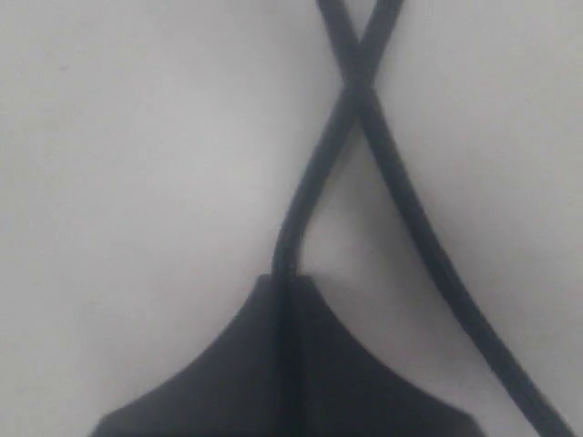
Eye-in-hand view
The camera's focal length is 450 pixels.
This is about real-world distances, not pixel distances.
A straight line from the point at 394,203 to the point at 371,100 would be 0.028 meters long.
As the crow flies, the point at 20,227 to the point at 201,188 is 0.057 meters.
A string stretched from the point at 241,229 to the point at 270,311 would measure 0.035 meters.
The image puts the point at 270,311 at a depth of 0.094 meters.
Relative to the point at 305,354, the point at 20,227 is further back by 0.056 meters.
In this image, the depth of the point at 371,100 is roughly 0.117 meters.
